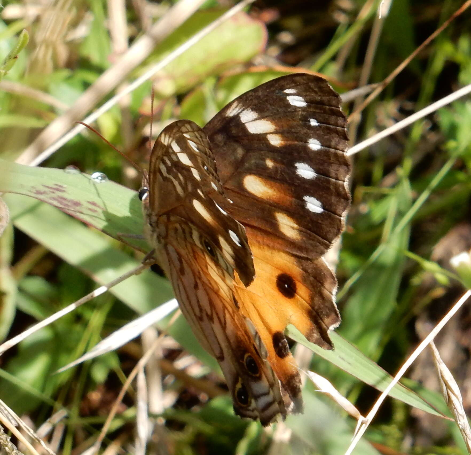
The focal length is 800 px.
camera to the butterfly located at (254, 231) distance pls
Measure in centimetres. 9
